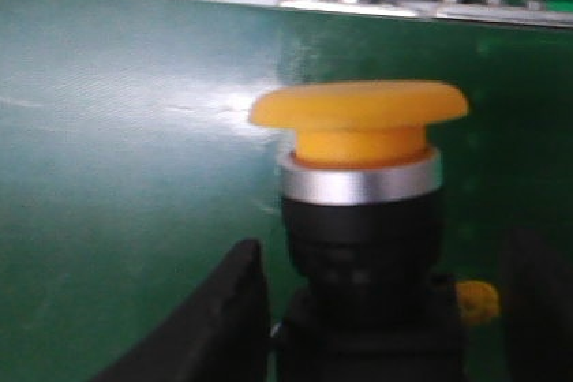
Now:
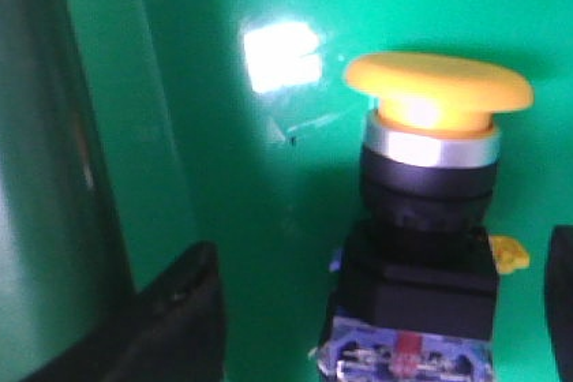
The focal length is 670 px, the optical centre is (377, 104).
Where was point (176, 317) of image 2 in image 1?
on the gripper
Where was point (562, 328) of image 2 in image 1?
on the gripper
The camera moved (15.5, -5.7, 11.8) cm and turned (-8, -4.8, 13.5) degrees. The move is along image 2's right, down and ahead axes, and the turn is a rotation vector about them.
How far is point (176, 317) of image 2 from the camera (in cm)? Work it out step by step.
Same point in image 1: it moves with the camera, so can't triangulate
Depth ~ 9.1 cm
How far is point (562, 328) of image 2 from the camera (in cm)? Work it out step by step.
Same point in image 1: it moves with the camera, so can't triangulate
Depth ~ 10.7 cm
